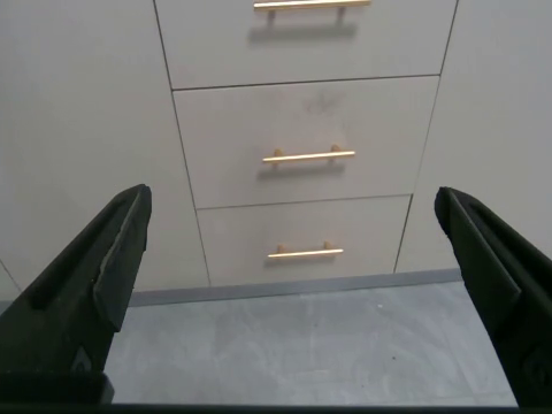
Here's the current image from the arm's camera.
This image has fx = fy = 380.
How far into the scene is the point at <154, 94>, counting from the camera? 566mm from the camera.
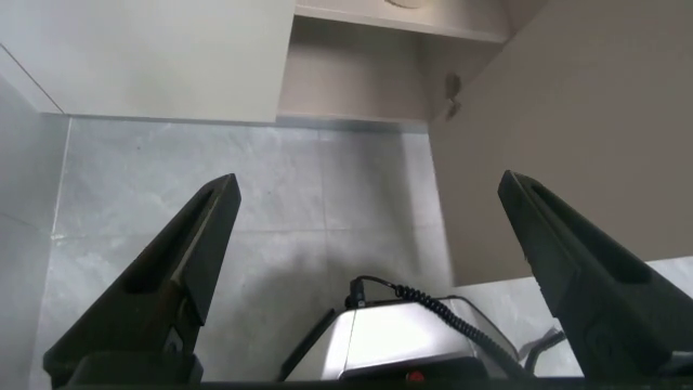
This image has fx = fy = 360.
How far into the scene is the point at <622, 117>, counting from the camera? 460mm from the camera.
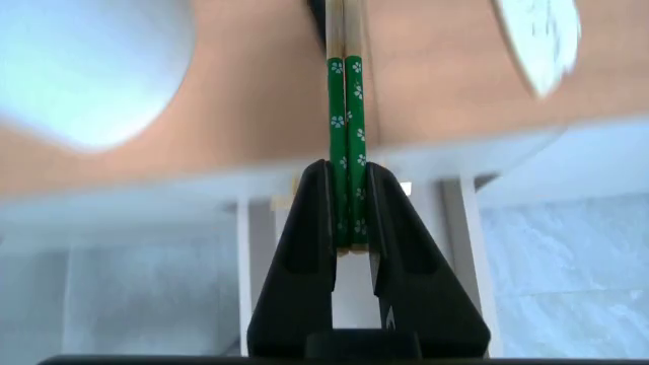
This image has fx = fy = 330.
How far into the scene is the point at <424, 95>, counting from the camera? 229mm from the camera.
